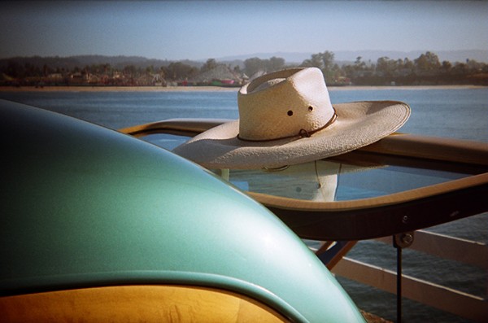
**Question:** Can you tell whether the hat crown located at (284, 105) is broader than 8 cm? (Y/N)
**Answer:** Y

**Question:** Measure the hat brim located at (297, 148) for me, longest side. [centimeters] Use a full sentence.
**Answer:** The true length of the hat brim located at (297, 148), not its pixel size, is 35.4 cm.

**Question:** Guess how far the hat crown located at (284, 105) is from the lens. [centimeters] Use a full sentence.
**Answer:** The camera is separated from the hat crown located at (284, 105) by 143.4 cm.

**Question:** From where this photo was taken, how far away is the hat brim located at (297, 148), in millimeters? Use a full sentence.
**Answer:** Seen from the camera, the hat brim located at (297, 148) lies at a depth of 1266 mm.

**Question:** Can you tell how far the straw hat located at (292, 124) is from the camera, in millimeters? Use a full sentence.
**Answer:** The distance between the lens and the straw hat located at (292, 124) is 1413 mm.

